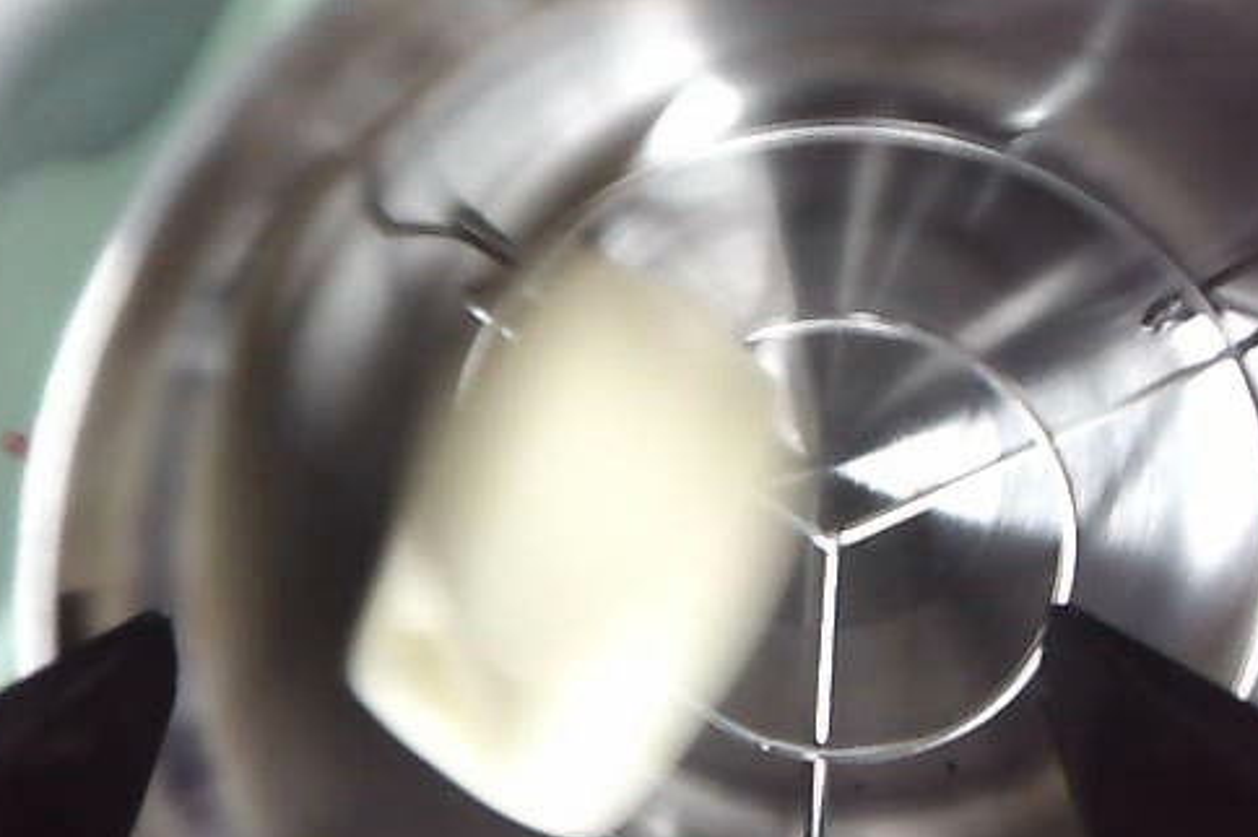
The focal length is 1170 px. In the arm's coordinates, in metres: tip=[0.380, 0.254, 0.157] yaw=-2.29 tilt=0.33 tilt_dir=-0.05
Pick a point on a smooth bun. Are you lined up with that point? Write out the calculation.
Smooth bun: pixel (575, 539)
Going straight down, the gripper lands at: (614, 647)
Offset right in the image ≈ -0.003 m
Offset up in the image ≈ 0.012 m
Image right, in the arm's axes = (cos(yaw), sin(yaw)) = (cos(-2.29), sin(-2.29)) = (-0.659, -0.752)
Image up, in the arm's axes = (-sin(yaw), cos(yaw)) = (0.752, -0.659)
Move = offset right * image right + offset up * image up = -0.003 * (-0.659, -0.752) + 0.012 * (0.752, -0.659) = (0.011, -0.006) m
Target = tip + move = (0.380, 0.254) + (0.011, -0.006) = (0.391, 0.248) m
Distance to move = sqrt(0.011^2 + (-0.006)^2) = 0.013 m
Lined up (within 0.02 m)? 0.013 < 0.02, so yes
